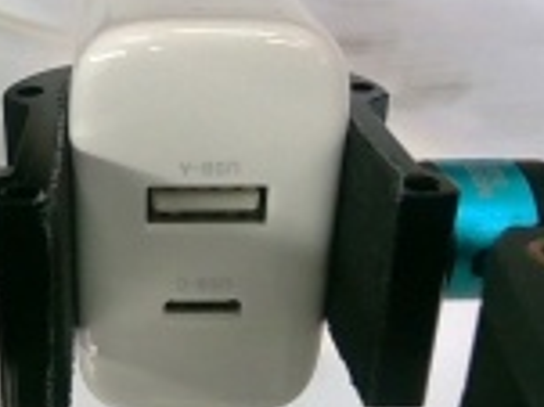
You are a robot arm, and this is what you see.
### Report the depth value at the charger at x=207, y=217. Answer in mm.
96 millimeters

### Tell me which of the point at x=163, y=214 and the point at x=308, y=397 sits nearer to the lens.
The point at x=163, y=214

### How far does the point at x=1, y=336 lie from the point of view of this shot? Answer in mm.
83 millimeters

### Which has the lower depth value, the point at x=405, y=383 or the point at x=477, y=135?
The point at x=405, y=383

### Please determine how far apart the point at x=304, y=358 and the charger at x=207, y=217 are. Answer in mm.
25 millimeters

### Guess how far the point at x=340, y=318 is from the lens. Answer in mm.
103 millimeters

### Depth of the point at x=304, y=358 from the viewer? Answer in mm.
108 millimeters

